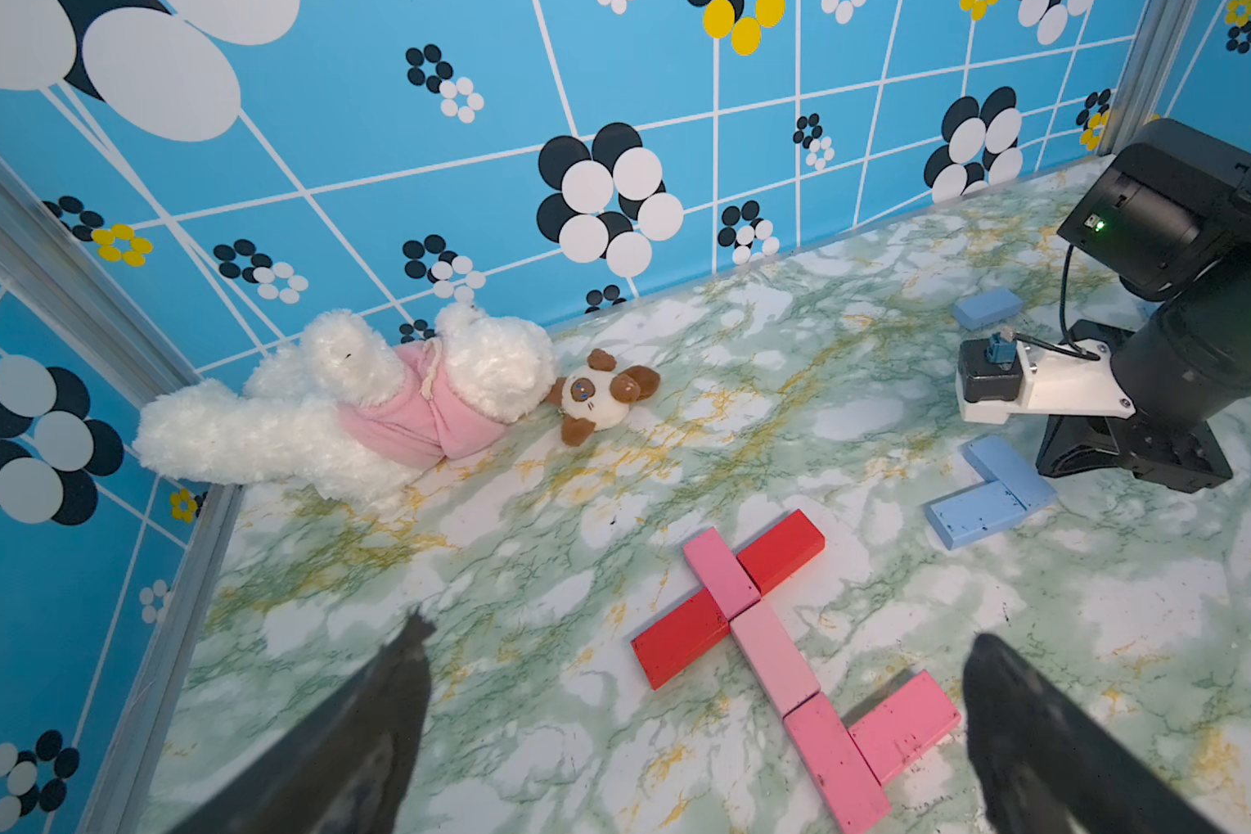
What's the range from the camera to the pink foot block located at (913, 719)?
1. 0.32 meters
2. 0.20 meters
=> 1
I'd like to know the distance between the blue block located at (978, 310) and the pink foot block located at (913, 719).
1. 0.73 meters
2. 0.19 meters
3. 1.40 meters
4. 0.38 meters
=> 4
Sanity check: how long is the pink foot block located at (913, 719) really?
1. 0.06 meters
2. 0.03 meters
=> 1
